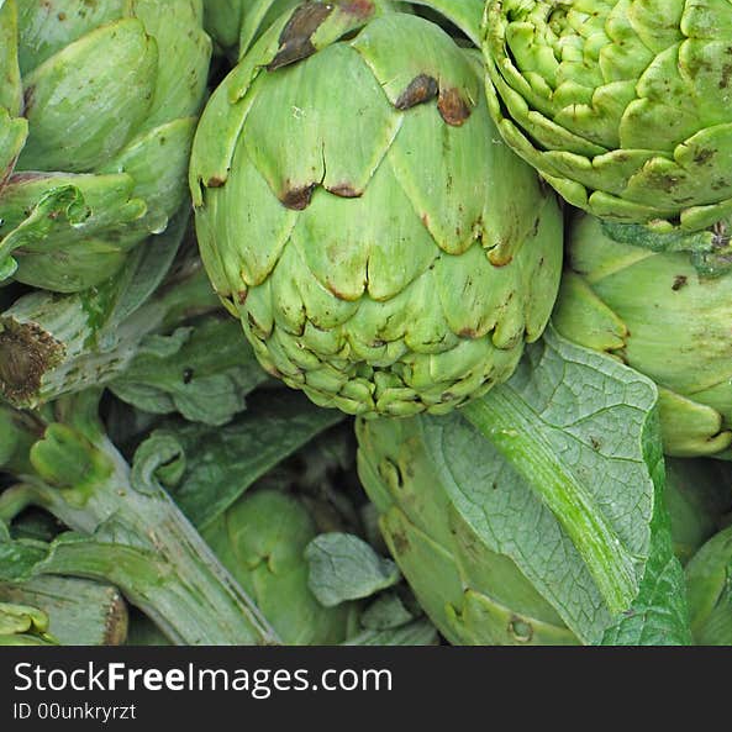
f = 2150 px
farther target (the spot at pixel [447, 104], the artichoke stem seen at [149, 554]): The artichoke stem seen at [149, 554].
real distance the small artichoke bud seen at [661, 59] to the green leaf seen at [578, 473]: 133mm.
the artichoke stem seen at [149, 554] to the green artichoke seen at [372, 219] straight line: 155mm.
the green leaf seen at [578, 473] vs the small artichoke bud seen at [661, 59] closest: The small artichoke bud.
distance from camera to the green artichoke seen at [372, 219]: 534mm.
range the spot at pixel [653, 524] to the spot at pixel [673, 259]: 71mm.
